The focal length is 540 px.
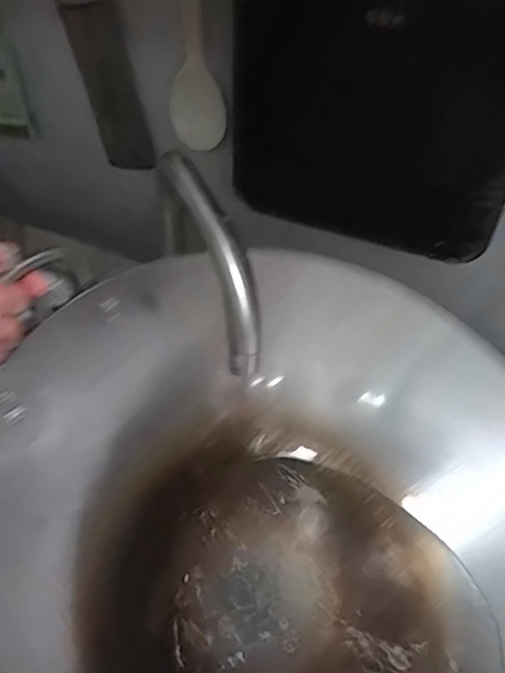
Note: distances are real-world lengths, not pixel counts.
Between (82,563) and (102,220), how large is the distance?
0.59m

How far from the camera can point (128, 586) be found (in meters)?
0.38

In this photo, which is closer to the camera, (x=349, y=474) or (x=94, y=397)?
(x=94, y=397)

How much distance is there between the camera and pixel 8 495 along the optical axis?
31.7cm

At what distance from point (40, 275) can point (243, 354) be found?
137 mm

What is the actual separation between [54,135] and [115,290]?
54.5cm

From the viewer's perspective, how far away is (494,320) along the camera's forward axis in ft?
2.20

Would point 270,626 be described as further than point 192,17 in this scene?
No

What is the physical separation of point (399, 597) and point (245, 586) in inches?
5.22

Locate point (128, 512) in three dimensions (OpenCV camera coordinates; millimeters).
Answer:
(-93, 132, 396)

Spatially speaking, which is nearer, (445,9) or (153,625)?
(153,625)

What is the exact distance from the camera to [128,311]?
376mm

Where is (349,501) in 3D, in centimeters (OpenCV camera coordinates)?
(8.7, 15.0, 48.4)

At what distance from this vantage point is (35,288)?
0.976 feet

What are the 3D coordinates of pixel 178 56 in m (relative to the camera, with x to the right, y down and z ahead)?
(-0.089, -0.330, 0.674)

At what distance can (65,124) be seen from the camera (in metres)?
0.80

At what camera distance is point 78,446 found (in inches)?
14.18

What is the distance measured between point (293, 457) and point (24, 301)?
0.28m

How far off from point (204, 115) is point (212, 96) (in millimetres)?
27

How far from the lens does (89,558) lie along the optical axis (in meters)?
0.36

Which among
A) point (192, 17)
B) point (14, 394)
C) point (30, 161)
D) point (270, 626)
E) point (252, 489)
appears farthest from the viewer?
point (30, 161)

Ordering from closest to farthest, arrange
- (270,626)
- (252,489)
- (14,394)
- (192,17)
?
(14,394) < (270,626) < (252,489) < (192,17)

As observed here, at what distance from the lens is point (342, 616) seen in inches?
17.10
